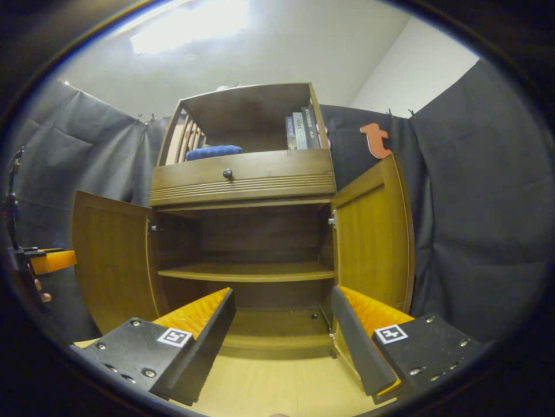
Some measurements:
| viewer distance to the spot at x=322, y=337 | 0.461 metres |
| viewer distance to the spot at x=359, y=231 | 0.314 metres |
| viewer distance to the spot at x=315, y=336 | 0.476 metres |
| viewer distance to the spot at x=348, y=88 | 1.868 metres |
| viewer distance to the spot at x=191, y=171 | 0.491 metres |
